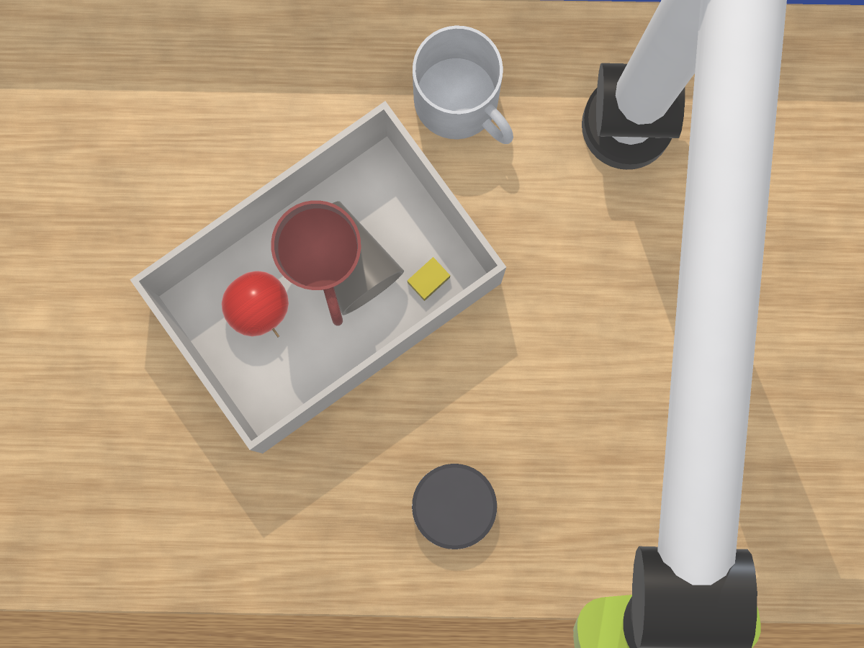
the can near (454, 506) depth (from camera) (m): 1.62
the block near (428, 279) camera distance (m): 1.66
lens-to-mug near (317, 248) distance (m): 1.60
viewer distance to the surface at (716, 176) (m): 1.05
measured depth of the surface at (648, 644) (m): 1.14
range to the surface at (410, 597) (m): 1.64
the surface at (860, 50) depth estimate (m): 1.70
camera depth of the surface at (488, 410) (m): 1.66
